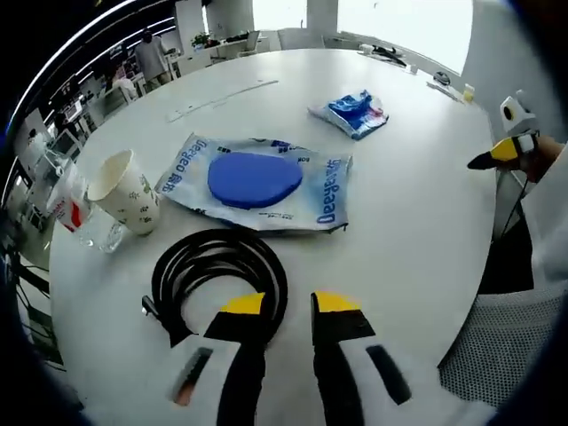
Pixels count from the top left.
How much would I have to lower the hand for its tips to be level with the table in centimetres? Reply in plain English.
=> I'd estimate 2.0 cm.
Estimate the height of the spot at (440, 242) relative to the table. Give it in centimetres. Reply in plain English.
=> It's 0.0 cm up.
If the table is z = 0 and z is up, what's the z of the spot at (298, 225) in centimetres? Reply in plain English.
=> Its height is 1.8 cm.
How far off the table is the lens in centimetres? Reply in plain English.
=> The camera is at 15.2 cm.
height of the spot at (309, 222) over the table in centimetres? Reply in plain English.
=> It's 1.8 cm up.
